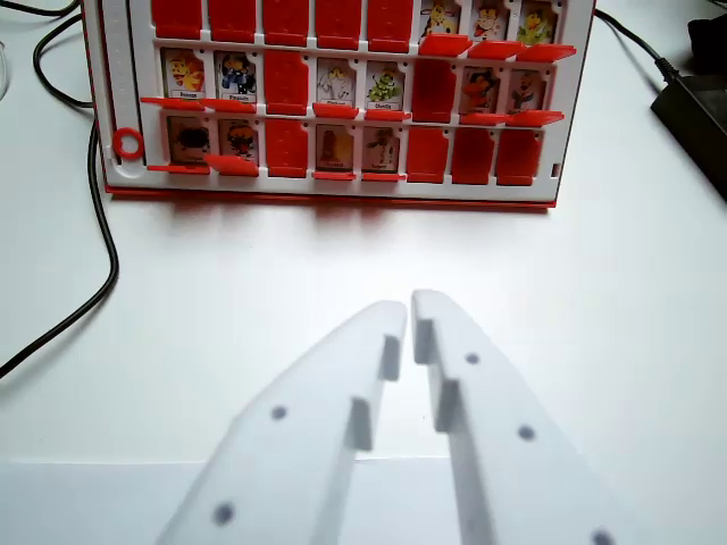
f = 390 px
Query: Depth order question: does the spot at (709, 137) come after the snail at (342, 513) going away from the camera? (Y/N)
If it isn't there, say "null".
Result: null
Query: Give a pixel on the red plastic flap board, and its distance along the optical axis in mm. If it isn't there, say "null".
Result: (336, 102), 258 millimetres
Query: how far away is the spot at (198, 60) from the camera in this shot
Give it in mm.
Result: 242 millimetres
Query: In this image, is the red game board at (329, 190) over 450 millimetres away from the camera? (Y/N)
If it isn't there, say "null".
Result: N
